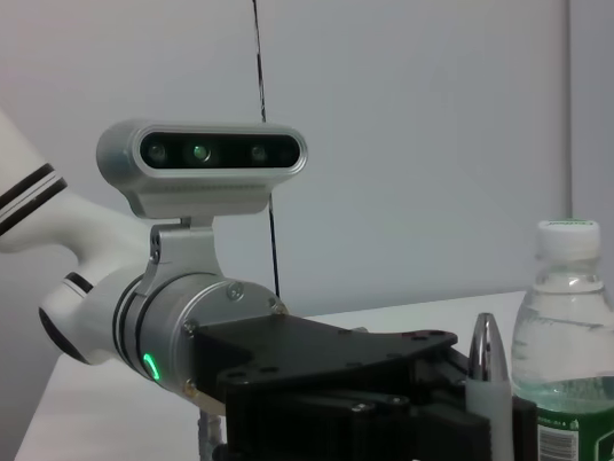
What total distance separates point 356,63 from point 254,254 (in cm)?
24.7

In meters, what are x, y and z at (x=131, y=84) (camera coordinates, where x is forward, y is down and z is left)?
(0.756, -0.158, 0.190)

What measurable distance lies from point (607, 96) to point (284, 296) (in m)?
0.42

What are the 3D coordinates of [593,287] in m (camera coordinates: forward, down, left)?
(0.369, 0.030, -0.152)

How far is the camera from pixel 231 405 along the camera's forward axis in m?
0.21

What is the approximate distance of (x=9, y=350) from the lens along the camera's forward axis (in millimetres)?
756

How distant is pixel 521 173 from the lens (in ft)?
2.71

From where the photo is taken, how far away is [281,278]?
82.4 centimetres

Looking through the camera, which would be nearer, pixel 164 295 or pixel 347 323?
pixel 164 295

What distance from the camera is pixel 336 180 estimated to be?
807mm

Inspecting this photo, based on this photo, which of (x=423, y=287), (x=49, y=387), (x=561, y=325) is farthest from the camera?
(x=423, y=287)

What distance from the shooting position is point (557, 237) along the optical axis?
0.36m

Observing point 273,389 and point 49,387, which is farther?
point 49,387

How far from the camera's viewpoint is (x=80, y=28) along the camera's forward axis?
0.74 m

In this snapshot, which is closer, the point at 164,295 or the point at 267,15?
the point at 164,295

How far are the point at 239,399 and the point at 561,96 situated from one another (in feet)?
2.33

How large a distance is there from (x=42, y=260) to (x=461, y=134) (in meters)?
0.49

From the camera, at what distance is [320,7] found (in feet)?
2.50

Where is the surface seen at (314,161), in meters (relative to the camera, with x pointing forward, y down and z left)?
(0.799, -0.080, -0.009)

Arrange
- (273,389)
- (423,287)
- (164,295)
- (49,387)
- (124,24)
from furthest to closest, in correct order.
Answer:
(423,287) → (124,24) → (49,387) → (164,295) → (273,389)

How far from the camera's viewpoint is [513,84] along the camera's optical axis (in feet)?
2.64

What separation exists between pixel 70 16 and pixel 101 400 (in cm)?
39.8

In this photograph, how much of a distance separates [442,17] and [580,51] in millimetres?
158
